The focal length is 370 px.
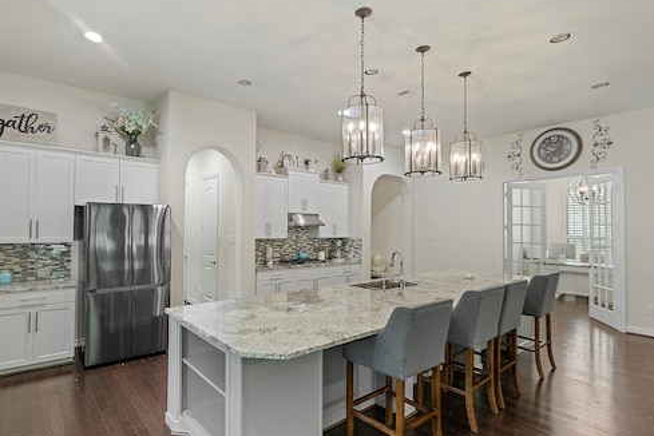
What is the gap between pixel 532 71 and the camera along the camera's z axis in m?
3.57

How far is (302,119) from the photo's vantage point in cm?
523

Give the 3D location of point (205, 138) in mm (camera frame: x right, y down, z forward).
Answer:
(-1461, -947, 4291)

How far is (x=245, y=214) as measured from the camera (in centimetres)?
470

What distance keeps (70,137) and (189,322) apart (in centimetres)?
305

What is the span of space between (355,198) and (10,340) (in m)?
5.01

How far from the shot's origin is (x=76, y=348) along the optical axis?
376 cm

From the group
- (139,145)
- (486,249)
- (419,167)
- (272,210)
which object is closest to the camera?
(419,167)

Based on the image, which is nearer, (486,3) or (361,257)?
(486,3)

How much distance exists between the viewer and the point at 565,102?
12.4ft

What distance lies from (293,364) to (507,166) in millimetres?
5309

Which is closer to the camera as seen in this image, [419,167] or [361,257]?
[419,167]

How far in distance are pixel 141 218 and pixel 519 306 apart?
354 centimetres

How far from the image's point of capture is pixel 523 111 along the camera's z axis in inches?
183

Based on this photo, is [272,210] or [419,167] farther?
[272,210]

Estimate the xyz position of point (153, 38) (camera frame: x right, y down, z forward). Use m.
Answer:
(-1.41, -1.46, 2.89)

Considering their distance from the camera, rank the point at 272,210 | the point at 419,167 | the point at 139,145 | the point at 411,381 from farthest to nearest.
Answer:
the point at 272,210 → the point at 139,145 → the point at 419,167 → the point at 411,381

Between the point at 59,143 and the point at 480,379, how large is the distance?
4.61 metres

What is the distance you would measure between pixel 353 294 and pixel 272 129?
353cm

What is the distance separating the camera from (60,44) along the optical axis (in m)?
2.92

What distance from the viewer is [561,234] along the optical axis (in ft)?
24.9

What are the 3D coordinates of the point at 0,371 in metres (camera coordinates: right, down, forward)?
(-2.86, 1.34, 2.95)

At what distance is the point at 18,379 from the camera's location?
2.97 m
